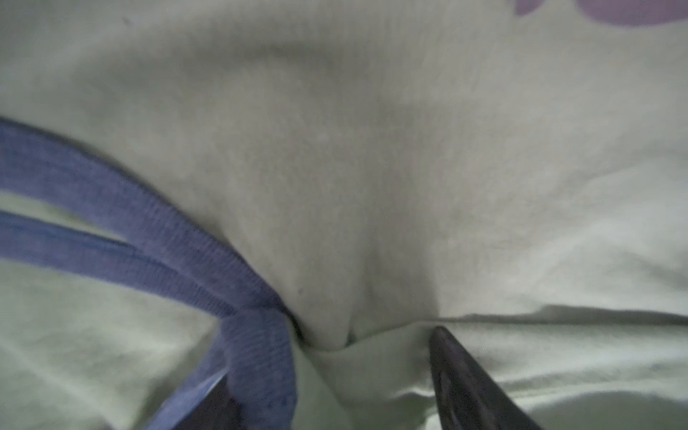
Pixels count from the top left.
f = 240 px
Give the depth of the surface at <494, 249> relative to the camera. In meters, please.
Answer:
0.087 m
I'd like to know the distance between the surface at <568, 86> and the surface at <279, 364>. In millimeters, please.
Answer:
120 mm
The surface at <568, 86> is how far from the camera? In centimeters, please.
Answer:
7.5 cm
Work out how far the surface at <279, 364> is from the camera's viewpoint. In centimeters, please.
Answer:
7.2 cm
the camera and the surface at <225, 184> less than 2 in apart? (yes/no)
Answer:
No
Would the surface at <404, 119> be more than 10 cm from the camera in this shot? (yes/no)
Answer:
No
